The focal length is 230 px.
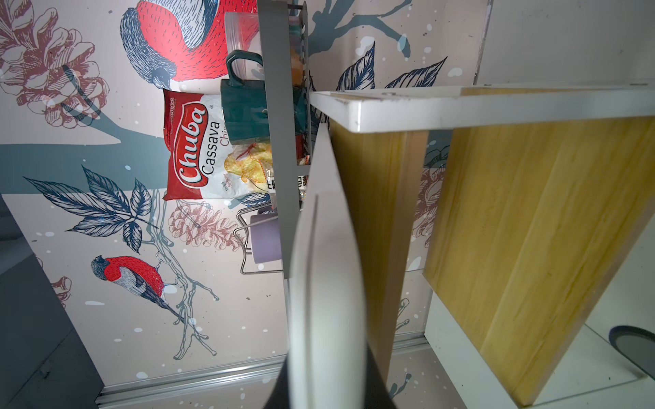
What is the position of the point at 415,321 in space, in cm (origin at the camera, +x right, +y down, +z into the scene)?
(30.1, 38.2, 78.7)

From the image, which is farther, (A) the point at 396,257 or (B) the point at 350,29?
(B) the point at 350,29

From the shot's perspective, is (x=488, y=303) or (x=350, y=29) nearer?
(x=488, y=303)

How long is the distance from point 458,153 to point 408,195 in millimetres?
260

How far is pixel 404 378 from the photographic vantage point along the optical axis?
65.6cm

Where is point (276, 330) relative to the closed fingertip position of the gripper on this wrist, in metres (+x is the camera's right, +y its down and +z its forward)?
(-0.149, 0.299, 0.575)

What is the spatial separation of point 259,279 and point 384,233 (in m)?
0.55

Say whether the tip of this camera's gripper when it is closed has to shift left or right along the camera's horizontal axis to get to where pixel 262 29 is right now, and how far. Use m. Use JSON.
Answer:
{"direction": "left", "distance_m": 0.080}

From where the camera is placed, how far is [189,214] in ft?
1.72

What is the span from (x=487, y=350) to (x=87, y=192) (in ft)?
2.44

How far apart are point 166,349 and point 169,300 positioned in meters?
0.16

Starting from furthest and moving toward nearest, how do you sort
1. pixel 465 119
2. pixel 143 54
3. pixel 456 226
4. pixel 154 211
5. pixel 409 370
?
1. pixel 409 370
2. pixel 154 211
3. pixel 143 54
4. pixel 456 226
5. pixel 465 119

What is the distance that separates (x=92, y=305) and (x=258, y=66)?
0.67 metres

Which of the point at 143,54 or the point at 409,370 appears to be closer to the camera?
the point at 143,54

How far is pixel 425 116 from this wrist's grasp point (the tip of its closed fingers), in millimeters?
94

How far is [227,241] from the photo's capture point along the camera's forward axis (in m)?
0.56

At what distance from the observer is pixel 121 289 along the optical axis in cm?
55.4

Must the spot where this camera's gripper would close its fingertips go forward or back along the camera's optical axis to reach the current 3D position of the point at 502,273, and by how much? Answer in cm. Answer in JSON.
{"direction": "forward", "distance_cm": 16.4}

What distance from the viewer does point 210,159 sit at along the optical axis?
387mm

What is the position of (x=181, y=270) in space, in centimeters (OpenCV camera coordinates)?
(-35.9, 15.5, 56.4)

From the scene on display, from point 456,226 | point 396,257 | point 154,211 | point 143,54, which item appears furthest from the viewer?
point 154,211

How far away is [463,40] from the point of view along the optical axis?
0.48m

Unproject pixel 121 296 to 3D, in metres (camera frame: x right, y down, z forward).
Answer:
(-0.505, 0.215, 0.561)

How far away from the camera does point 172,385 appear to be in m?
0.64

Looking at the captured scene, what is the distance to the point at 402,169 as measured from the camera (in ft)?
0.36

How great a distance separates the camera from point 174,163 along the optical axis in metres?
0.39
